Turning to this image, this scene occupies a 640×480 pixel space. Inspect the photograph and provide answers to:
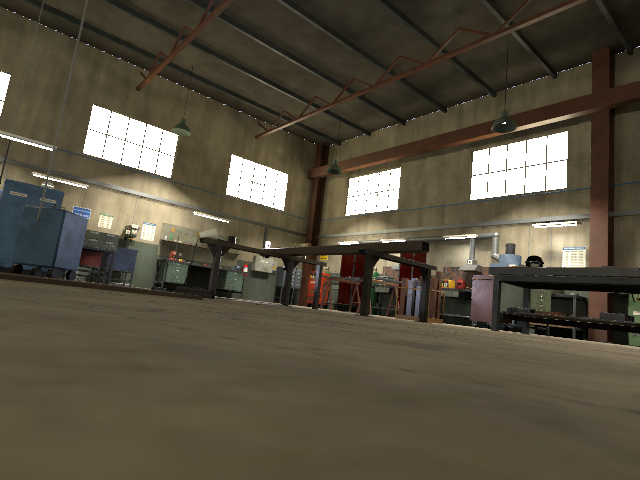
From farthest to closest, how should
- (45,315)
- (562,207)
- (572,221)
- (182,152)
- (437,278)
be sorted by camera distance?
(182,152), (562,207), (572,221), (437,278), (45,315)

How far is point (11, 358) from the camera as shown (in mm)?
250

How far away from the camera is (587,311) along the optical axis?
8682 mm

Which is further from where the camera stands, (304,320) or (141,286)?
(141,286)

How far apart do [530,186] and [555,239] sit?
4.899 ft

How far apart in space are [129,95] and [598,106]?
38.165 ft

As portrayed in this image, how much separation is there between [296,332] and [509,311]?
555.0 cm

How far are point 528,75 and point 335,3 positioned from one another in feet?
16.874

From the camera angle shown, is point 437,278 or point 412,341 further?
point 437,278

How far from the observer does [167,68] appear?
471.70 inches

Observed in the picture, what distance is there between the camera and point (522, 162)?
10430mm

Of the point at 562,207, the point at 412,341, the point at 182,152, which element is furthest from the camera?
the point at 182,152

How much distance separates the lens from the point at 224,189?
13684mm

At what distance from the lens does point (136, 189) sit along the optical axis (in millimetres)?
11890

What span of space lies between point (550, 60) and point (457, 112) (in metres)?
2.788

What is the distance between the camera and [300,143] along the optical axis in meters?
15.833

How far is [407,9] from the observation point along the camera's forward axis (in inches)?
338.30

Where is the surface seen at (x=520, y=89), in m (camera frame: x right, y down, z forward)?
(5.103, -3.831, 10.734)

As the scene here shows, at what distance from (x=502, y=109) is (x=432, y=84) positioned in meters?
1.927

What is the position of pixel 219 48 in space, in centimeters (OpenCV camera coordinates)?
(-255.3, -486.6, 1071.5)

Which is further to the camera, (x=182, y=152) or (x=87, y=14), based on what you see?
(x=182, y=152)

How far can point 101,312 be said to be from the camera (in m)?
0.704

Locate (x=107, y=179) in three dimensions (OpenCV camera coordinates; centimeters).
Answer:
(-574.8, -163.7, 1140.8)
